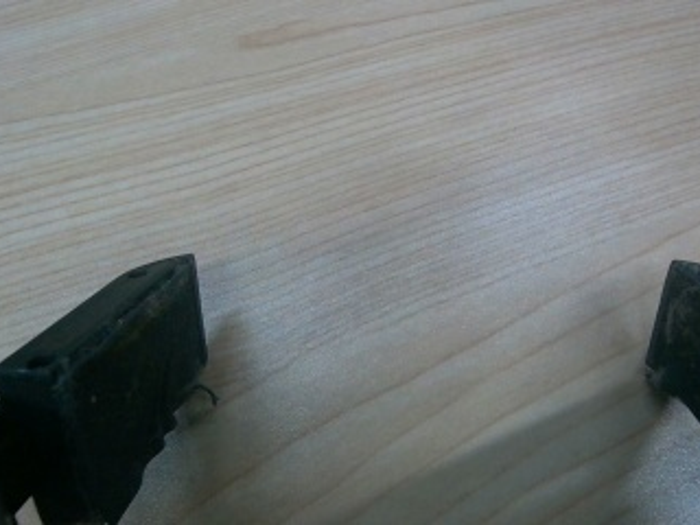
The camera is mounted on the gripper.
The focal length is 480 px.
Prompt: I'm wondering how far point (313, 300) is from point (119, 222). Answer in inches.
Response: 2.0 in.

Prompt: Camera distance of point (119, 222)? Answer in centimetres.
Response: 11.5 cm.

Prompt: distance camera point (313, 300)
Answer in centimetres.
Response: 10.4 cm.

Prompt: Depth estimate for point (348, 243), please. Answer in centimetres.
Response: 10.9 cm.

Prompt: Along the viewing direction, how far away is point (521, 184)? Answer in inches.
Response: 4.5 in.

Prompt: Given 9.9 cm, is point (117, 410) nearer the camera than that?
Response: Yes.

